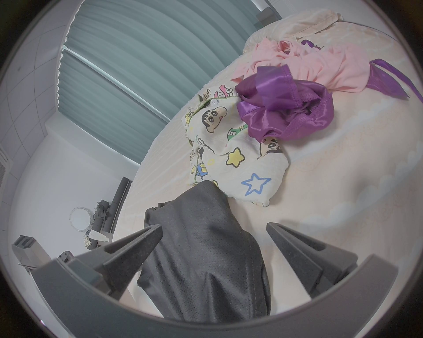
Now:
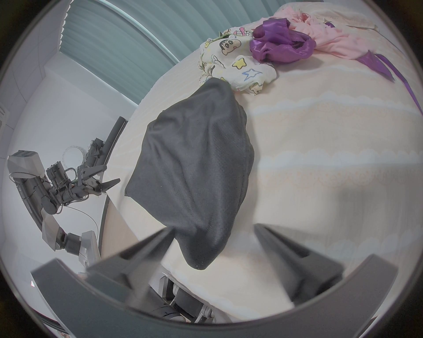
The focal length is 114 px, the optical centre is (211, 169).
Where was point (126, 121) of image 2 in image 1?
[130, 181]
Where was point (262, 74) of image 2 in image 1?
[271, 182]
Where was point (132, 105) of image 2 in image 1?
[134, 165]
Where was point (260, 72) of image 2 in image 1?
[268, 179]
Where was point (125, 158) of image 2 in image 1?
hidden
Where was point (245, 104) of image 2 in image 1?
[254, 222]
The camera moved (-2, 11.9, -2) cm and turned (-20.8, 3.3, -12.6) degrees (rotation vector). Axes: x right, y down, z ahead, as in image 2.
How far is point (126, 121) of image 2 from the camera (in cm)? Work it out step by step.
Same point in image 1: (130, 181)
Lens distortion: too large to triangulate
Estimated depth ≈ 198.8 cm
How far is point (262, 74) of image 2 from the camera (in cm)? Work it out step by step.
Same point in image 1: (271, 182)
Lens distortion: too large to triangulate
Estimated depth ≈ 12.1 cm
